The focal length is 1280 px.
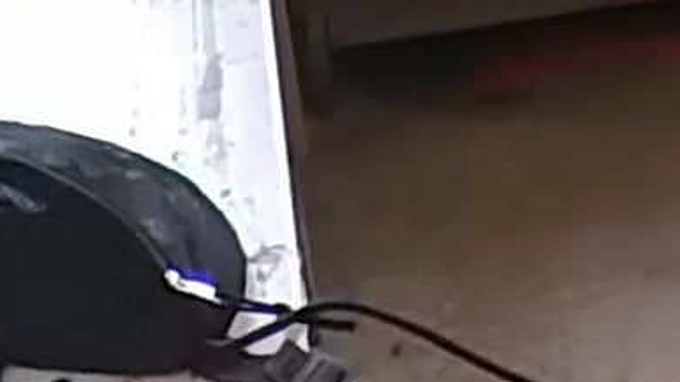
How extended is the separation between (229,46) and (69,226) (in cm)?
24.8

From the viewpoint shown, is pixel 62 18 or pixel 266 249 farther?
pixel 62 18

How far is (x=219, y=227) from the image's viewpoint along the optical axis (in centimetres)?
67.4

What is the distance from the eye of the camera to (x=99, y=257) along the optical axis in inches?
23.99

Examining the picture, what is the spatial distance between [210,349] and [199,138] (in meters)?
0.192

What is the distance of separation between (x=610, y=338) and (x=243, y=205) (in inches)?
42.23

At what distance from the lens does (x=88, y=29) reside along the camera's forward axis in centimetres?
92.7

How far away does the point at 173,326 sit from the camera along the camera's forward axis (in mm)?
599

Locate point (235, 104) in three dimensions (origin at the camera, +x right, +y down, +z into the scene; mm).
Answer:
(-62, -52, 772)

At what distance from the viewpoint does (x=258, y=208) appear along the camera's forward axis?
699mm

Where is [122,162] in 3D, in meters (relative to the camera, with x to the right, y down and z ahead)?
(-0.110, -0.015, 0.665)

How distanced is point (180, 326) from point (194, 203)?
0.098m

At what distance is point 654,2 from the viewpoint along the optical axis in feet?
6.826

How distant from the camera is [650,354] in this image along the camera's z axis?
1.674 m

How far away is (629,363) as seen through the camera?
5.492 ft

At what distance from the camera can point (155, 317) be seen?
0.601 meters

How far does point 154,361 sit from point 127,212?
72 mm

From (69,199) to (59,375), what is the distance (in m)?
0.082

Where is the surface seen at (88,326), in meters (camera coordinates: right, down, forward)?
(-0.116, 0.062, 0.611)
